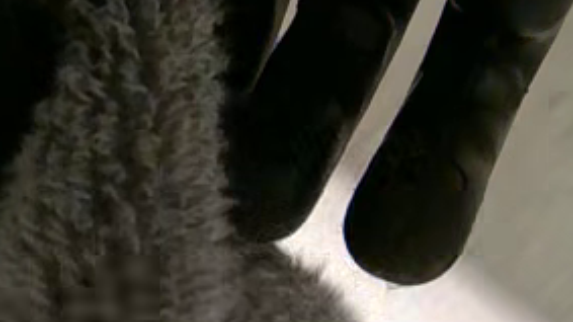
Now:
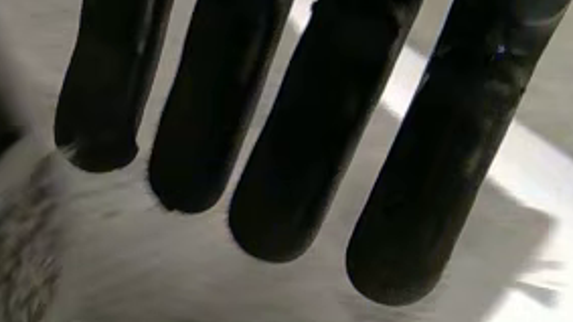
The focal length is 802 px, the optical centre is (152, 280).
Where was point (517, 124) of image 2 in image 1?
out of view
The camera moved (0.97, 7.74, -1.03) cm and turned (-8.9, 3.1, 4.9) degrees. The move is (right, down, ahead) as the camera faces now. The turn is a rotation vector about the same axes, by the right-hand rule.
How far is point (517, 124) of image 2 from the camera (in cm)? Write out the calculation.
In image 1: out of view, so can't triangulate
Depth ~ 64.1 cm
